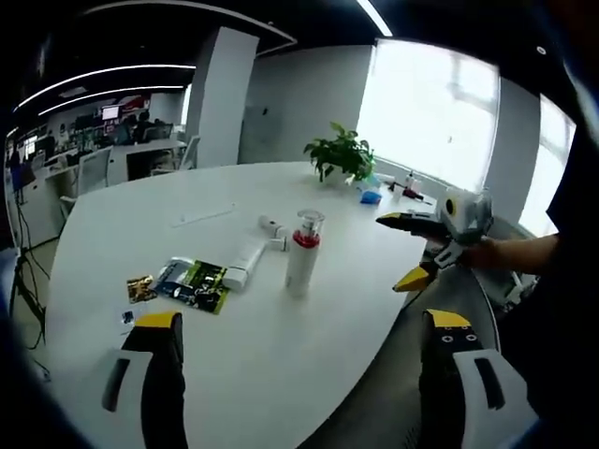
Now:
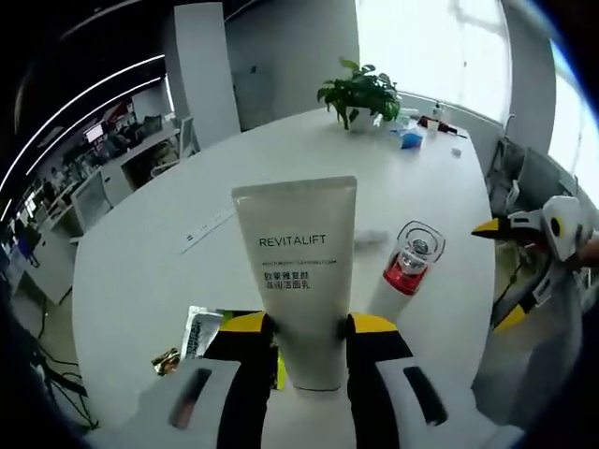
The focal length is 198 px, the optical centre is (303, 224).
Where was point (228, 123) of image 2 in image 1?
[228, 154]
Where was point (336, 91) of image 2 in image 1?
[320, 148]
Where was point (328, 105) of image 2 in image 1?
[313, 159]
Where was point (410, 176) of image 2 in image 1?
[357, 221]
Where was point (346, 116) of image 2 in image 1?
[322, 170]
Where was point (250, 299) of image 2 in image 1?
[214, 260]
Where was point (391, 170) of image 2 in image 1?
[347, 217]
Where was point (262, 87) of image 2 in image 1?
[267, 130]
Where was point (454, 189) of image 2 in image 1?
[393, 235]
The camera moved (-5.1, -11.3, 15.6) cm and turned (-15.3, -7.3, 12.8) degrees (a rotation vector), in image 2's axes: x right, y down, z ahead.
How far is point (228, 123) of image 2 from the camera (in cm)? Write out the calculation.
Match in image 1: (228, 154)
Lens distortion: too large to triangulate
Depth by eye ≈ 257.3 cm
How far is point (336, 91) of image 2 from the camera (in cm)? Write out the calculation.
Match in image 1: (320, 148)
Lens distortion: too large to triangulate
Depth by eye ≈ 72.9 cm
